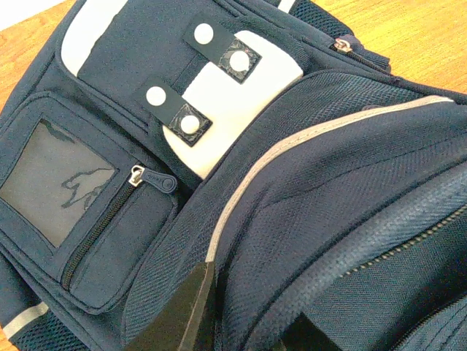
Q: to line up with the dark zipper located at column 164, row 182, should the gripper go left or right?
(1) left
(2) right
A: (1)
Q: to bring the bag located at column 226, row 226 to the dark zipper located at column 164, row 182, closer to camera or farther from camera?
(1) farther
(2) closer
A: (1)
